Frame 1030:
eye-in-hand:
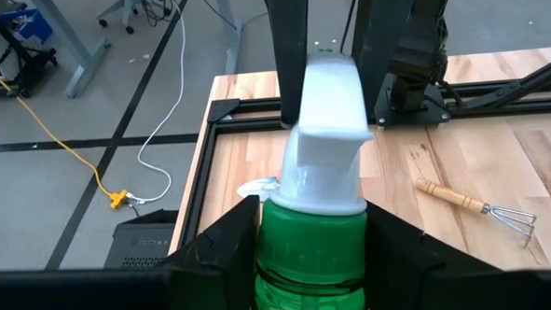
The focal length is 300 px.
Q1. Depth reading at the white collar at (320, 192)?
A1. ~0.080 m

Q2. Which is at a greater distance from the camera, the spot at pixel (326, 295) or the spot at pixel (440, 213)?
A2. the spot at pixel (440, 213)

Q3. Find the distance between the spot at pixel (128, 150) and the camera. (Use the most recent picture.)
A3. ~1.804 m

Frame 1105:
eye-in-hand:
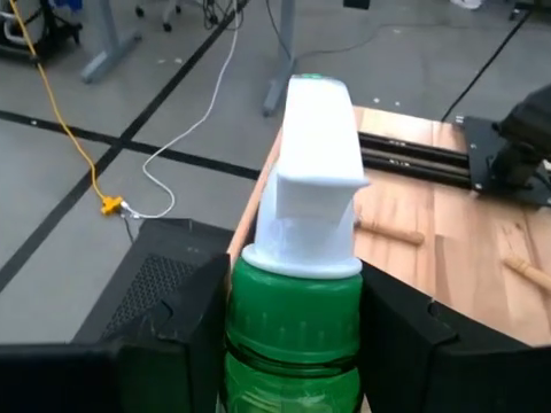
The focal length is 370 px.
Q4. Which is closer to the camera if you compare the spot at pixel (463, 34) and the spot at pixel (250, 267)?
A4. the spot at pixel (250, 267)

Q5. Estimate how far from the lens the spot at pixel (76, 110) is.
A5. ~2.094 m

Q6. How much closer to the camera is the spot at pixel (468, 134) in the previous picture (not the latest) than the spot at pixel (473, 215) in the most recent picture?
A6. 0.090 m

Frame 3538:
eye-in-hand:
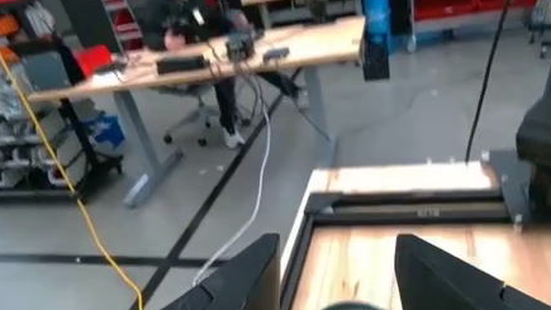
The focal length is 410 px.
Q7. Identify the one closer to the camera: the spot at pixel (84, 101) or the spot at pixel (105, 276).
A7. the spot at pixel (105, 276)

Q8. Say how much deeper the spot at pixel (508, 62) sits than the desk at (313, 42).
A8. ~1.337 m

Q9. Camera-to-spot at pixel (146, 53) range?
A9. ~2.556 m

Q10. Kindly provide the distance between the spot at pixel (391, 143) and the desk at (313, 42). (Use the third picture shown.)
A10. ~0.896 m

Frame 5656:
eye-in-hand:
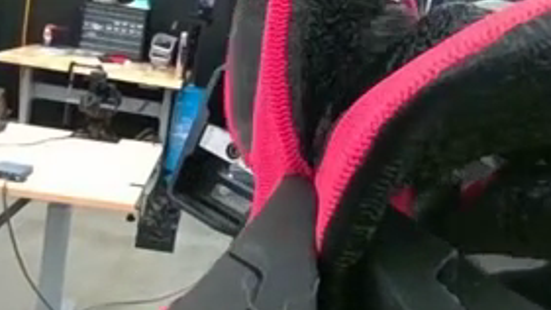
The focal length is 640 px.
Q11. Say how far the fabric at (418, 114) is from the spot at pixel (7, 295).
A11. ~2.928 m

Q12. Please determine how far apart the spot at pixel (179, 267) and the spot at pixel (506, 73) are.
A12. ~3.292 m

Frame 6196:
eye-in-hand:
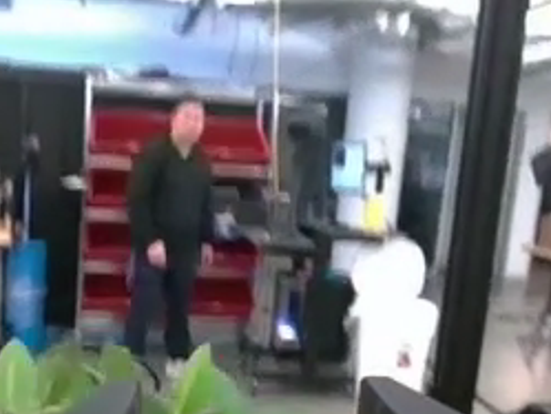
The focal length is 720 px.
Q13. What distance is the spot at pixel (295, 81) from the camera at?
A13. ~5.226 m

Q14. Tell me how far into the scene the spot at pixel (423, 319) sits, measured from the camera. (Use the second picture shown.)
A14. ~0.068 m

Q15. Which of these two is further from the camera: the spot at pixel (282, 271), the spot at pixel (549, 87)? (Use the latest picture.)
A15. the spot at pixel (549, 87)

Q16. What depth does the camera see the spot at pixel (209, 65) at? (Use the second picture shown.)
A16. ~2.516 m

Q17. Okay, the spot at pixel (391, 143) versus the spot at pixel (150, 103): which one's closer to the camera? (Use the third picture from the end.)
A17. the spot at pixel (391, 143)

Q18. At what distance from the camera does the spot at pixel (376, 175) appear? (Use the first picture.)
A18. ~0.492 m

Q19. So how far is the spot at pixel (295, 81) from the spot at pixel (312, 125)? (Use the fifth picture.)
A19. ~0.385 m

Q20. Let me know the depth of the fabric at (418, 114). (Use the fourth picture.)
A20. ~0.087 m

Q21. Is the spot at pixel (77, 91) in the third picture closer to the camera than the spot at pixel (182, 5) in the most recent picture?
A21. yep

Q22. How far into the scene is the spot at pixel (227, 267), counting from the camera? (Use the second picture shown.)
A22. ~0.095 m

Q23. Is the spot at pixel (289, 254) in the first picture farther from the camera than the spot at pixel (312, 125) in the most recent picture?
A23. nope

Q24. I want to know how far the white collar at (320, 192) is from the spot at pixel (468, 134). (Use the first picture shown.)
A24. ~0.545 m

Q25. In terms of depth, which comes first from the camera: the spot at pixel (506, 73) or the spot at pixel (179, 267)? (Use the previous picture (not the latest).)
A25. the spot at pixel (506, 73)

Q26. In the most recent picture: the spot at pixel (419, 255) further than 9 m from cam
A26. nope

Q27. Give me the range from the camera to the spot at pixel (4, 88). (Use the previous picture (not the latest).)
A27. ~4.439 m

